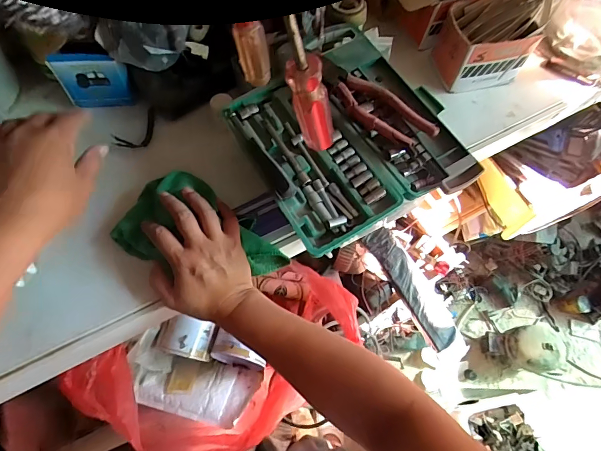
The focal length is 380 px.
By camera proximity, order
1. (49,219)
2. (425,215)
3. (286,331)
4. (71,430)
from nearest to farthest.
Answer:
1. (49,219)
2. (286,331)
3. (71,430)
4. (425,215)

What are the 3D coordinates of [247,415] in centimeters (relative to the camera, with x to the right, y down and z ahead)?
(-8.6, 30.8, 61.0)

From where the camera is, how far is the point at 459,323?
1.42m

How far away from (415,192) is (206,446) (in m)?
0.45

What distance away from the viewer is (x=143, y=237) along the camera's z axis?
44.1 cm

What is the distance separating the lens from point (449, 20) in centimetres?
54.8

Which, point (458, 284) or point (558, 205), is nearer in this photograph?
point (558, 205)

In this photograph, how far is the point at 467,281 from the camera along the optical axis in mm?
1451

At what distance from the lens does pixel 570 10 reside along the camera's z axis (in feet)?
1.91

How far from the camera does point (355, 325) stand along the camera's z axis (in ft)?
1.94

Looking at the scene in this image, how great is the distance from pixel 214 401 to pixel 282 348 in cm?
27.0

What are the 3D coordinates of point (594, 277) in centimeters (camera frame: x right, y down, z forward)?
(110.2, 19.4, 140.6)

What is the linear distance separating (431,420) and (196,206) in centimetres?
31.8

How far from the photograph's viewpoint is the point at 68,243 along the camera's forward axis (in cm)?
46.4

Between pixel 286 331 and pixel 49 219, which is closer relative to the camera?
pixel 49 219

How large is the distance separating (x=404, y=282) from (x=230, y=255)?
1.342 ft

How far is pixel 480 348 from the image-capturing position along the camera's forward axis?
4.439 feet

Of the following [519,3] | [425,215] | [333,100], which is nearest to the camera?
[333,100]

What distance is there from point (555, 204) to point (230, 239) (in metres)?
0.88

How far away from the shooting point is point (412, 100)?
1.518ft

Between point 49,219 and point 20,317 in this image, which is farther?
point 20,317

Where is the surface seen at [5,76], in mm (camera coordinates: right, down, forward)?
(-419, -212, 533)

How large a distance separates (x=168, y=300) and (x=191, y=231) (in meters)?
0.08
